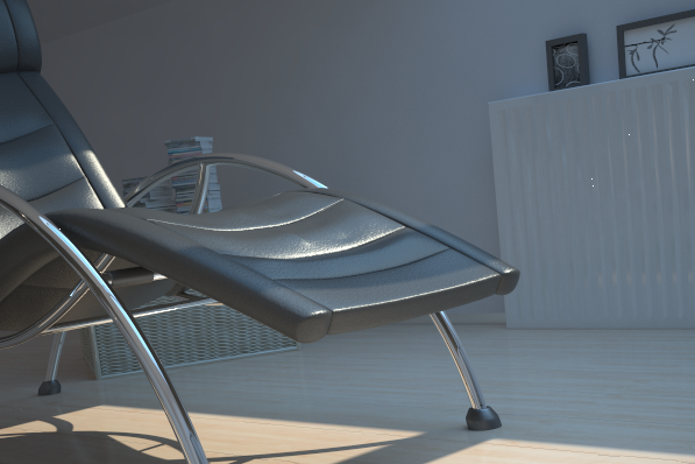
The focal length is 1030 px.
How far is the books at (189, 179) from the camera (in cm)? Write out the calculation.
Endpoints: (196, 136), (207, 211)
True size ~ 28.1 cm
Apparent size = sqrt((207 - 196)**2 + (211 - 136)**2) = 76 px
Distance from the camera = focal length * true size / apparent size = 1030 * 28.1 / 76 = 380.8 cm
